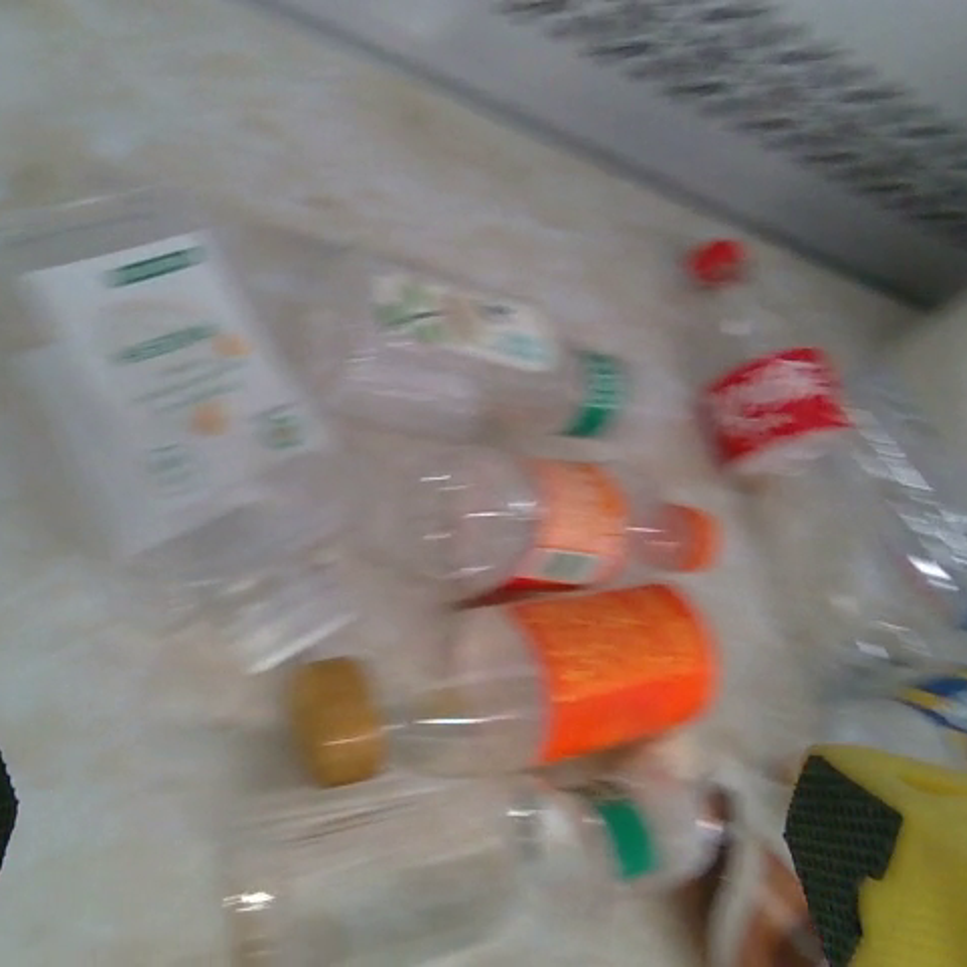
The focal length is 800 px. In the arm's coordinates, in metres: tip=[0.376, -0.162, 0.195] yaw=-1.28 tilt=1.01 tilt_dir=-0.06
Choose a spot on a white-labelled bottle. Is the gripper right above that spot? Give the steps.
White-labelled bottle: at (411, 351)
Where the gripper would land: (113, 839)
Error right in the image ≈ 0.070 m
Error up in the image ≈ 0.163 m
Image right, in the arm's axes = (cos(yaw), sin(yaw)) = (cos(-1.28), sin(-1.28)) = (0.287, -0.958)
Image up, in the arm's axes = (-sin(yaw), cos(yaw)) = (0.958, 0.287)
Move = error right × image right + error up × image up = 0.070 × (0.287, -0.958) + 0.163 × (0.958, 0.287) = (0.176, -0.020) m
New position = tip + move = (0.376, -0.162) + (0.176, -0.020) = (0.552, -0.182) m
Distance to move = √(0.176² + (-0.020)²) = 0.177 m
Lined up (within 0.02 m)? 0.177 ≥ 0.02, so no
